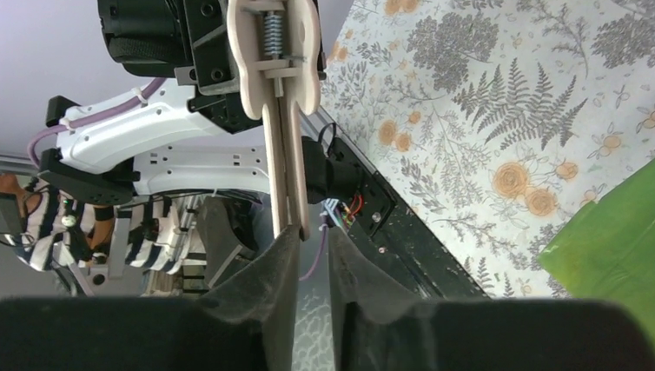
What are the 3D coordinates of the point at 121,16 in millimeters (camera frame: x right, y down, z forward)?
(-134, -109, 236)

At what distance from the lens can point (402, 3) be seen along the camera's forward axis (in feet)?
1.961

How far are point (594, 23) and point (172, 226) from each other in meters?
1.428

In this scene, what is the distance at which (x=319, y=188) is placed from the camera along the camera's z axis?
1.836ft

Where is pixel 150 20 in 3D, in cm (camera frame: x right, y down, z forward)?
(-11.7, -10.9, 24.2)

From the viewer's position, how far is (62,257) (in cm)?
63.4

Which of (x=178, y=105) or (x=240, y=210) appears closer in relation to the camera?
(x=178, y=105)

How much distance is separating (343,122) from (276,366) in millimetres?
639

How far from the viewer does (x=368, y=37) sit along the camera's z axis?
0.659m

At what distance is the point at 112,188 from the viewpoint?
1.418 ft

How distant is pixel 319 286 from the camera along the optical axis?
26.59 inches

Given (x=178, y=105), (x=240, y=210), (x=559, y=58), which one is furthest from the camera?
(x=240, y=210)

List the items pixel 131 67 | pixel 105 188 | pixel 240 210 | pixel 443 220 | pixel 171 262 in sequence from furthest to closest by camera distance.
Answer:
pixel 171 262
pixel 240 210
pixel 443 220
pixel 105 188
pixel 131 67

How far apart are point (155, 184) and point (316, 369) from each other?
42.2cm

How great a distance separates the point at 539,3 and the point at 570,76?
0.097m

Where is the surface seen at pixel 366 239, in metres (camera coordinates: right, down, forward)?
(0.060, 0.084, 0.593)

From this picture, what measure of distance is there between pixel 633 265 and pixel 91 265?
2.673 feet

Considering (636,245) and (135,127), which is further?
(135,127)

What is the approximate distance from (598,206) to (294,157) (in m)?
0.181

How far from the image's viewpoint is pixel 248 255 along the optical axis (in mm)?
876

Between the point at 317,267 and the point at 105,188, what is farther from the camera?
the point at 317,267

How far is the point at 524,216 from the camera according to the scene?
403mm

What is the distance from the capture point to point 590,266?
0.206 m
